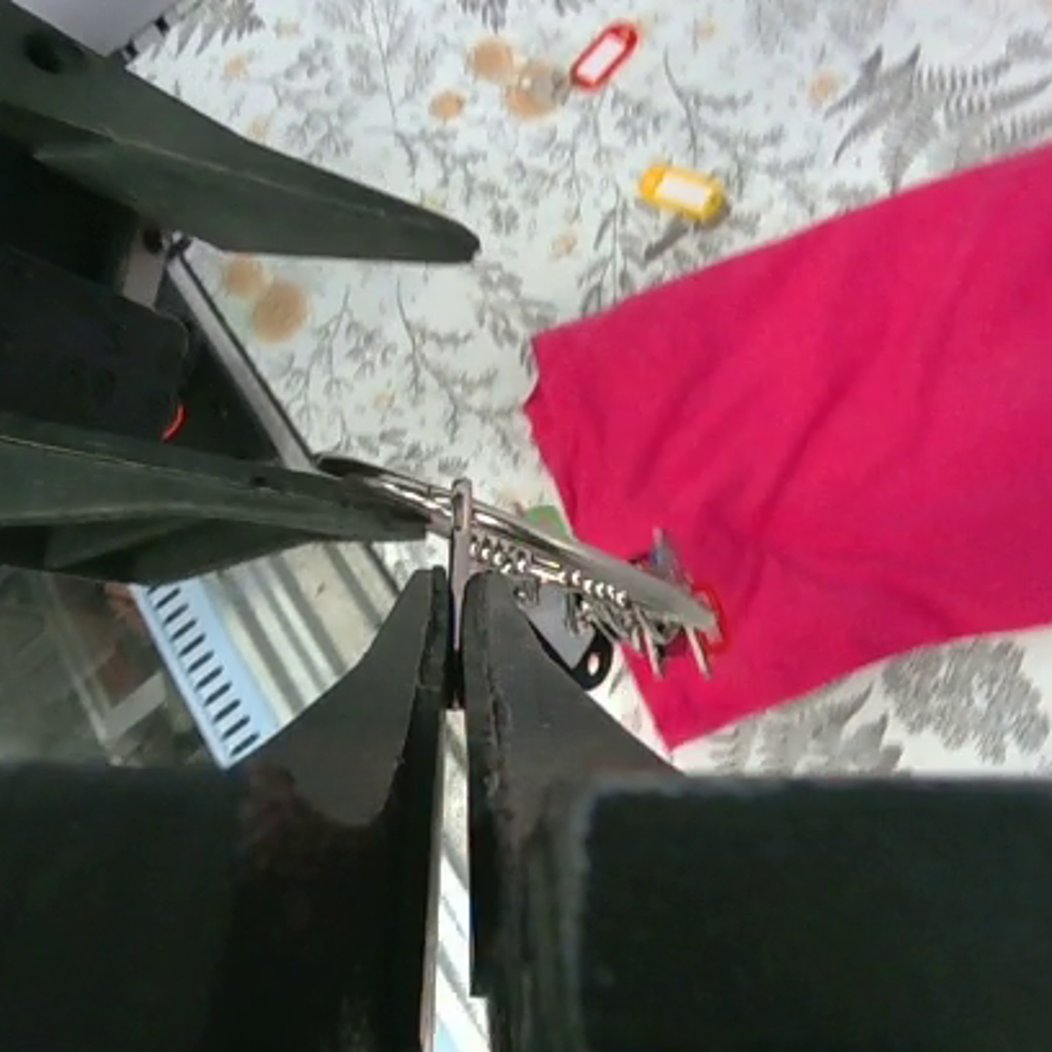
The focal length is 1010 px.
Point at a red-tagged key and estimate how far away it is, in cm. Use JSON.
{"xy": [602, 58], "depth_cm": 59.1}
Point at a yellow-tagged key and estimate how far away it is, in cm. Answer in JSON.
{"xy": [676, 189], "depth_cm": 54.9}
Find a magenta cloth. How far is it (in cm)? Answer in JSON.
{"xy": [952, 413], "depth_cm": 45.8}
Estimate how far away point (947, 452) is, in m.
0.453
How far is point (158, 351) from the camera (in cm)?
22.3
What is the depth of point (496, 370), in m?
0.555
